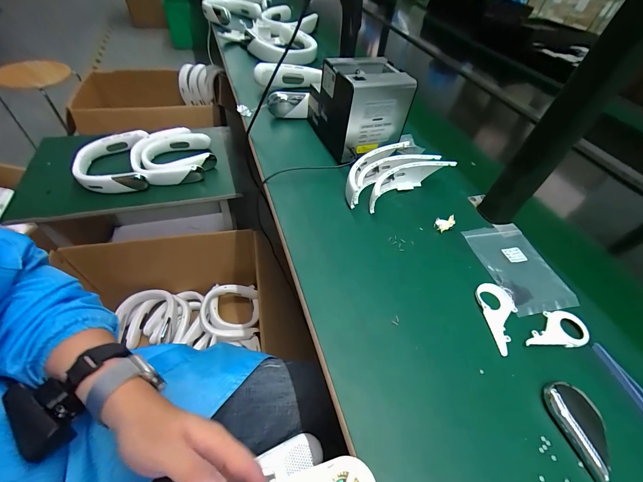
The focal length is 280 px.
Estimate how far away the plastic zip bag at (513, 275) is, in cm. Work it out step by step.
Edges: (462, 232), (579, 306)
Actual size ~ 20.5 cm
Size in the image = sqrt((579 - 462)**2 + (306 - 232)**2) = 138 px
Distance from the camera = focal length * actual size / size in the image = 280 * 20.5 / 138 = 41.6 cm
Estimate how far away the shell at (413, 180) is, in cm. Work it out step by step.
Edges: (369, 212), (456, 162)
Actual size ~ 17.5 cm
Size in the image = sqrt((456 - 369)**2 + (212 - 162)**2) = 100 px
Distance from the camera = focal length * actual size / size in the image = 280 * 17.5 / 100 = 49.0 cm
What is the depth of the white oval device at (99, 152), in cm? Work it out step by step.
Edges: (72, 174), (139, 174)
Actual size ~ 20.0 cm
Size in the image = 139 - 72 = 67 px
Distance from the camera = focal length * actual size / size in the image = 280 * 20.0 / 67 = 83.6 cm
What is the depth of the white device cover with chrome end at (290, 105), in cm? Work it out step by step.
Edges: (266, 104), (308, 106)
Actual size ~ 9.3 cm
Size in the image = sqrt((308 - 266)**2 + (106 - 104)**2) = 42 px
Distance from the camera = focal length * actual size / size in the image = 280 * 9.3 / 42 = 62.0 cm
